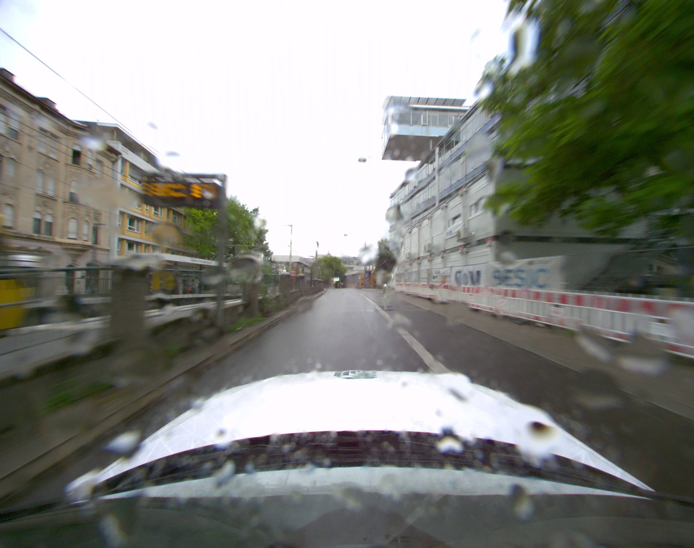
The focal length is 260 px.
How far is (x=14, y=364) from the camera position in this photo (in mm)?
2828

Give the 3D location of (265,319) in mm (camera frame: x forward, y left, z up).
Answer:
(8330, 2782, -1475)

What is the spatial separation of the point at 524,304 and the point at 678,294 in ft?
9.79

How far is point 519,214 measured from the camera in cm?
708

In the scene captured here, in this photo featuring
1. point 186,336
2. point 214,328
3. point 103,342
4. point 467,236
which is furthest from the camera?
point 467,236

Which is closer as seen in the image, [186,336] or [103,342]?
[103,342]

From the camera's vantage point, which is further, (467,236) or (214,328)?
(467,236)

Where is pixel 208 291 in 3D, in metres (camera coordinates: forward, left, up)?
(5.72, 3.15, -0.41)

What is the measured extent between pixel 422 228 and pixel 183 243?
4005 cm

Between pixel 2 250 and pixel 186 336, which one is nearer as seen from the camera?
pixel 186 336

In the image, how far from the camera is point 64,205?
2526 cm

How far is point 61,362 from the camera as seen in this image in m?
2.79

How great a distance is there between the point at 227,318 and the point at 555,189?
9238 millimetres

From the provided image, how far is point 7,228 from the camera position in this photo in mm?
6834

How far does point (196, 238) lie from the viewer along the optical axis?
146 feet

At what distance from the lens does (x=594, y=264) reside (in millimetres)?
10150

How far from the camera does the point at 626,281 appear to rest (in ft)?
30.6

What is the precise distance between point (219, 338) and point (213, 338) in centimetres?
13

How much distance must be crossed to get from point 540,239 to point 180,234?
47785 millimetres

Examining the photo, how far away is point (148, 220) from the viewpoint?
3729 cm

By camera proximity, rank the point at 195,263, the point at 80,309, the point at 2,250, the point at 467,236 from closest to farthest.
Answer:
the point at 80,309 → the point at 2,250 → the point at 467,236 → the point at 195,263

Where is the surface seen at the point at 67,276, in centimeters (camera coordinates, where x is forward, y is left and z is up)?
(288, 315, -5)

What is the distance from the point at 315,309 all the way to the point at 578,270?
430 inches
